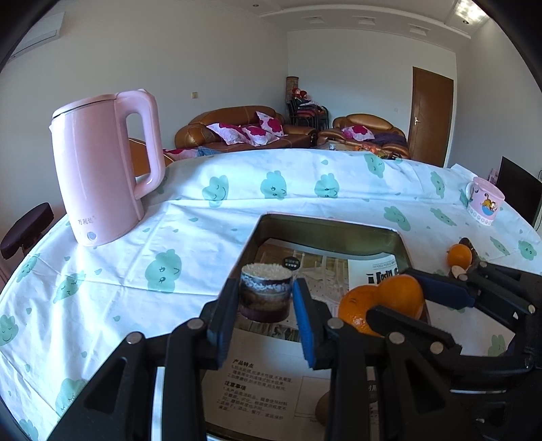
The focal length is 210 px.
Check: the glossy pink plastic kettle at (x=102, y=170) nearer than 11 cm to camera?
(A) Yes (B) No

B

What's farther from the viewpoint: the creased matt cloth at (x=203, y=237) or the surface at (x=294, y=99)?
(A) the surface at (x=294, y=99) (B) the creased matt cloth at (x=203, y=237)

A

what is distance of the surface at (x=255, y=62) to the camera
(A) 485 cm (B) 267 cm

B

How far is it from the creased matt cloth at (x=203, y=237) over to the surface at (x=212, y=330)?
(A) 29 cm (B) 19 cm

B

